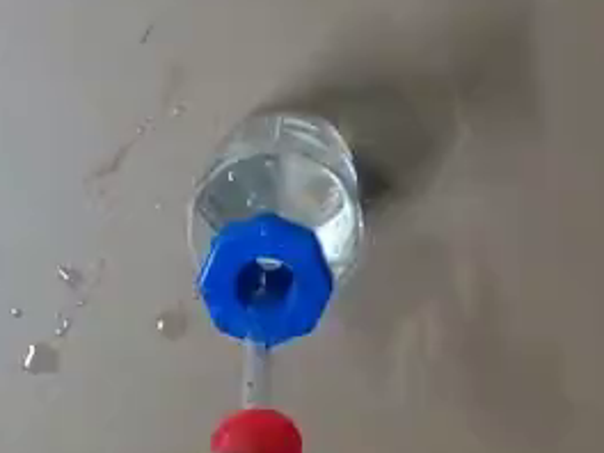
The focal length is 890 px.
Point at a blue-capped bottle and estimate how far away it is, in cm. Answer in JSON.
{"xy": [280, 207], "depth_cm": 25.2}
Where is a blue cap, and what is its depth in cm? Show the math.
Pixel: (264, 282)
Edges: (208, 256), (326, 305)
Size in pixels = sqrt((326 - 208)^2 + (305 - 256)^2) = 128 px
True size: about 3.4 cm
Depth = focal length * true size / size in pixels = 890 * 3.4 / 128 = 23.6 cm
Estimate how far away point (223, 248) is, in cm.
23.4
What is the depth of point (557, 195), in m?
0.34
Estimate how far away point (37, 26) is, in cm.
32.1
